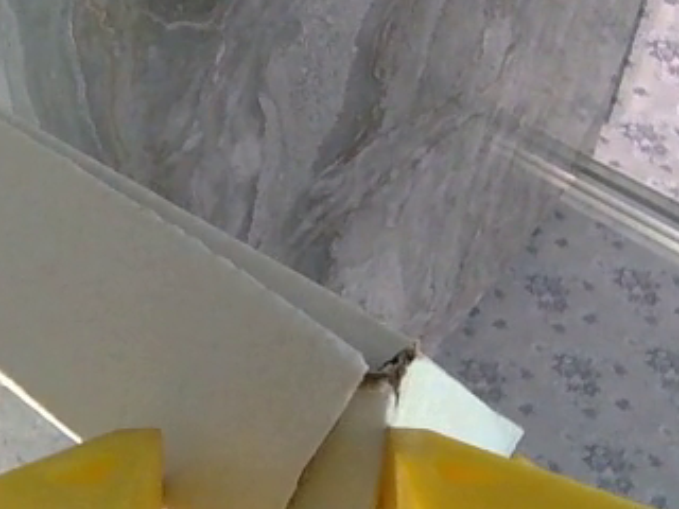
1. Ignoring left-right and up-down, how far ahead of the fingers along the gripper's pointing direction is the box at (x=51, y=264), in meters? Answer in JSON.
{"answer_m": 0.021}
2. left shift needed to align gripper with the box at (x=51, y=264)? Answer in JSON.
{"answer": true}
